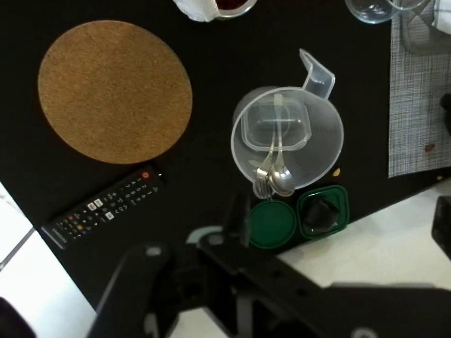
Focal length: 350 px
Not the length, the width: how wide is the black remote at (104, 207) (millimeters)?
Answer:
Around 43 mm, I'd say.
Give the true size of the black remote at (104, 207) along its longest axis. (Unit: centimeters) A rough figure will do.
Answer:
About 17 cm.
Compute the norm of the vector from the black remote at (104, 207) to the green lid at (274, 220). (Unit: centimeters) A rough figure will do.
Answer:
Estimated: 25 cm.
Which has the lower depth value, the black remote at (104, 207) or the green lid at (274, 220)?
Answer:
The black remote, it seems.
